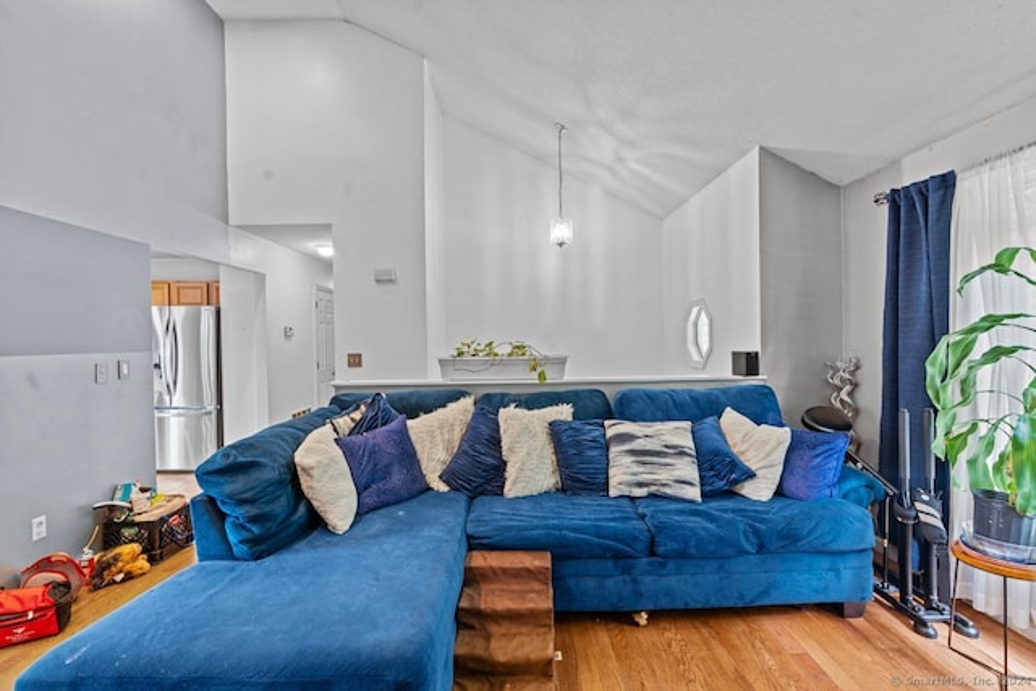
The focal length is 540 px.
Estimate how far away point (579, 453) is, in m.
2.707
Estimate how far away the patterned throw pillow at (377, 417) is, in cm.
270.5
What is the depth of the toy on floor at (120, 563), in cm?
303.9
